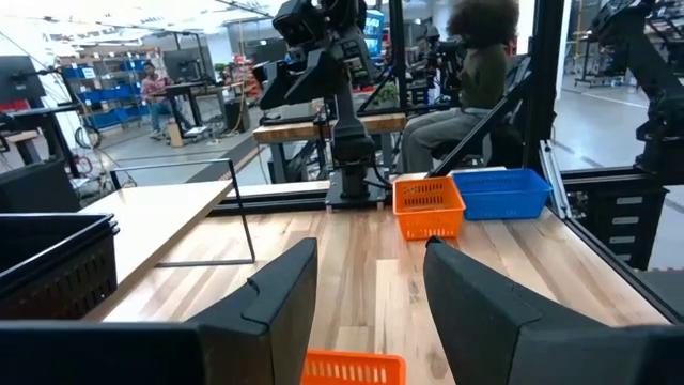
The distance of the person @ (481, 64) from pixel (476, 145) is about 117 cm.
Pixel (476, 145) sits 68 cm from the camera.
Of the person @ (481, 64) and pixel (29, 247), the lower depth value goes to pixel (29, 247).
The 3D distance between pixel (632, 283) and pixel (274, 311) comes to 53 cm.
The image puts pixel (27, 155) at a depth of 301 cm.
